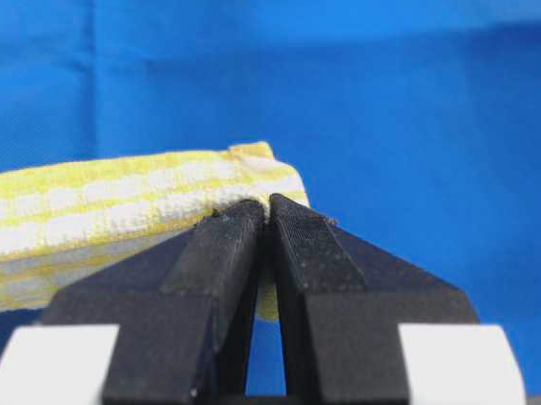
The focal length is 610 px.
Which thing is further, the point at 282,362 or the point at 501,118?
the point at 501,118

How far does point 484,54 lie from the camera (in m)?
0.296

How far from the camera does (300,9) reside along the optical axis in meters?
0.302

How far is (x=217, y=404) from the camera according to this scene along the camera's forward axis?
8.4 centimetres

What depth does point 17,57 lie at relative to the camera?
0.909 ft

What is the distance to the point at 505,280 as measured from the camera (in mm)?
241

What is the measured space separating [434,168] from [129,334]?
205 mm

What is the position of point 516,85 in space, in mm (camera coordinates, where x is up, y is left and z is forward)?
(55, -116, 288)

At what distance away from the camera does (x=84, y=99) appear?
10.55 inches

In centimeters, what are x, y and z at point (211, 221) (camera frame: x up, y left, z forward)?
(-0.4, 1.3, 13.7)

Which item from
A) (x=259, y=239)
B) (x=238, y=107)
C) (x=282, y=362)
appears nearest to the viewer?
(x=259, y=239)

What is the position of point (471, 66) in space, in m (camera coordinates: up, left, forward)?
(0.065, -0.096, 0.292)

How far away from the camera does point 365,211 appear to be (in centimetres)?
25.1

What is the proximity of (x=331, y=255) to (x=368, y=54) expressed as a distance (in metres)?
0.201

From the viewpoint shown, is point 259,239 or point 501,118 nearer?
point 259,239

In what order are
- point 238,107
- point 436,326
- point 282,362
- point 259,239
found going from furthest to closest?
point 238,107 > point 282,362 > point 259,239 > point 436,326

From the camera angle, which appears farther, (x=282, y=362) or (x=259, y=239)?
(x=282, y=362)

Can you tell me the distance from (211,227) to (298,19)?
0.198 meters

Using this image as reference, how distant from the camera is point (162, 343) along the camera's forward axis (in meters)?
0.081

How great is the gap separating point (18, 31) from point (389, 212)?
191 mm

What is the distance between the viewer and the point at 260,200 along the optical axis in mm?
150
